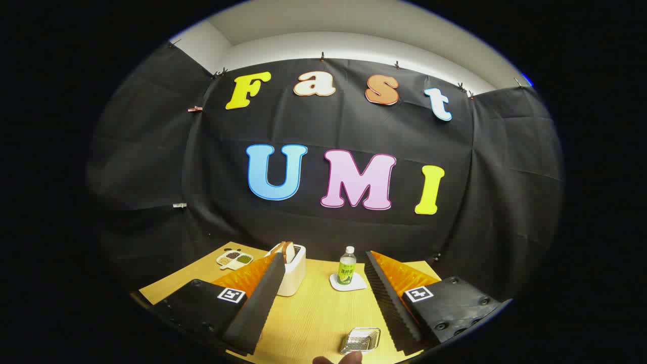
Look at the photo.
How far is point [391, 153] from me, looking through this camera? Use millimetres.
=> 773 mm.
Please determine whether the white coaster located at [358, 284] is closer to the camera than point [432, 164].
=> Yep.
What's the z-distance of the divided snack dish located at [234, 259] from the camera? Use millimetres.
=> 653 mm.
